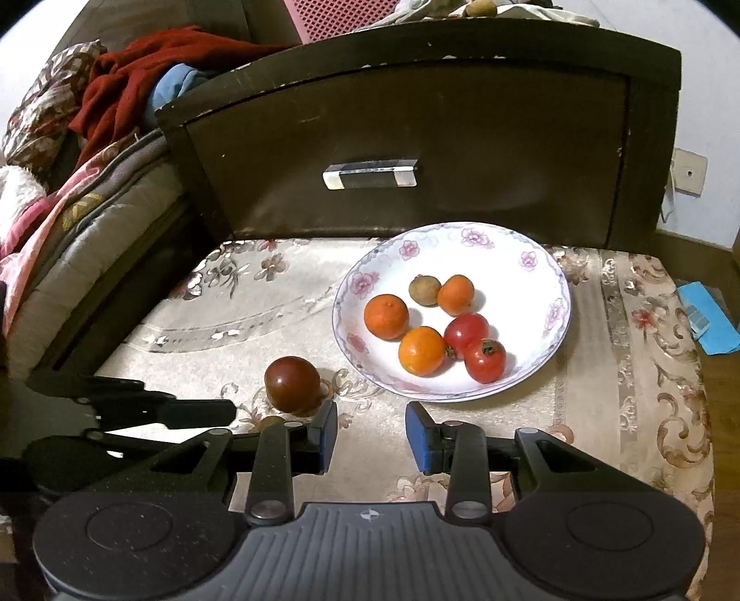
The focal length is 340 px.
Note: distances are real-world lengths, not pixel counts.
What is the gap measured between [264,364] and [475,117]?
27.8 centimetres

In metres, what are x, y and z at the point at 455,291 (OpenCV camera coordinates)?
(0.062, -0.026, 0.254)

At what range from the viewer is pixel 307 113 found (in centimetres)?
27.2

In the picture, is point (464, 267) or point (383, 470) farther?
point (464, 267)

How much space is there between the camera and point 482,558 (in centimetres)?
4.3

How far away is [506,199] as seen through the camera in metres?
0.278

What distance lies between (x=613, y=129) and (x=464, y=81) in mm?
126

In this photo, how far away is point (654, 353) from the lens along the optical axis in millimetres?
199

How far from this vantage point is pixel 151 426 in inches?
10.47

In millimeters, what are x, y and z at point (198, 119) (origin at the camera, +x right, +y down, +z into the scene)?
(-202, -238, 305)

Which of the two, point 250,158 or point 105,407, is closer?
point 105,407

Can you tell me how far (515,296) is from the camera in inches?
10.36

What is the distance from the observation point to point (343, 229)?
0.372m

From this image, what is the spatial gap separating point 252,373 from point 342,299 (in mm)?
105

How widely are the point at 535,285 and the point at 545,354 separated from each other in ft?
0.260

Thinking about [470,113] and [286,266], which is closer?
[470,113]

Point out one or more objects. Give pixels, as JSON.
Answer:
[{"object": "blue paper", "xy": [712, 323]}, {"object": "small brown fruit", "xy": [270, 420]}]

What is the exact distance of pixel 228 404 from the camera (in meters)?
0.205
